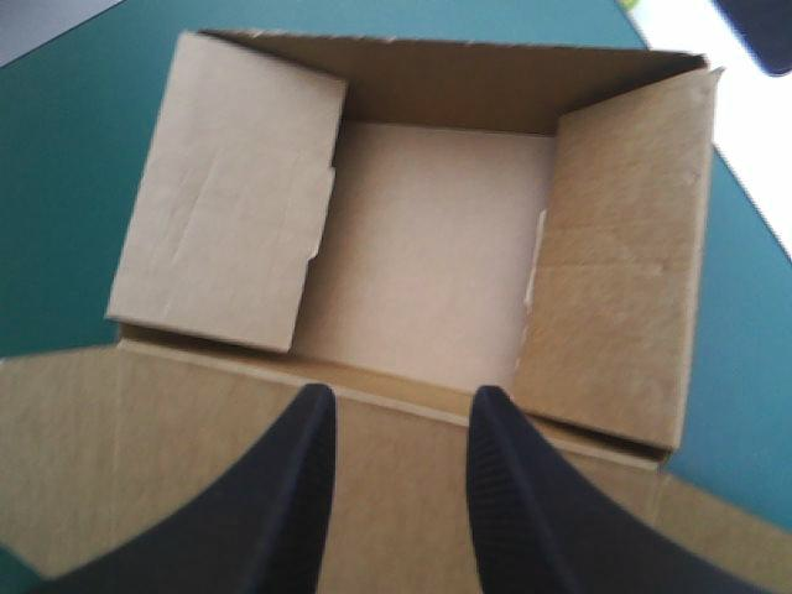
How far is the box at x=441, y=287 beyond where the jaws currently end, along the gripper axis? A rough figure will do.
The box at x=441, y=287: 27 centimetres.
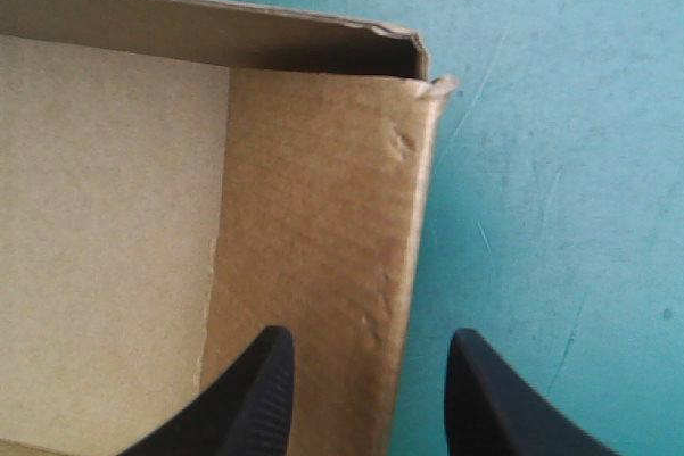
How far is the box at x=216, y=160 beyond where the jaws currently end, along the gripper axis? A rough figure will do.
The box at x=216, y=160: 11 centimetres.
